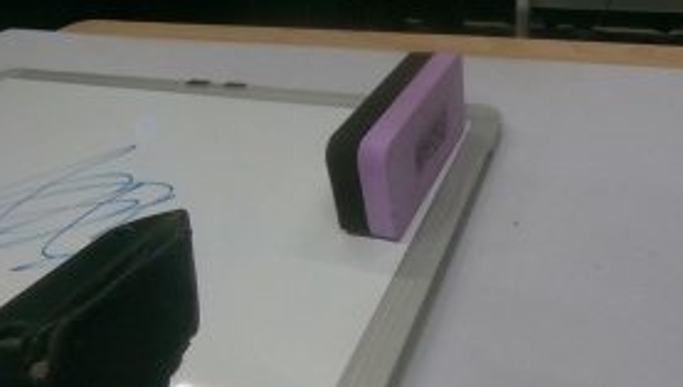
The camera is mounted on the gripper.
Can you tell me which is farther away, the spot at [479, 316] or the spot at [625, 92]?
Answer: spot at [625, 92]
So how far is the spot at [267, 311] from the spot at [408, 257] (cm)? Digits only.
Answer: 6.3
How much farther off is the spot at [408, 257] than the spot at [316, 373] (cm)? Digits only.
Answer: 3.8
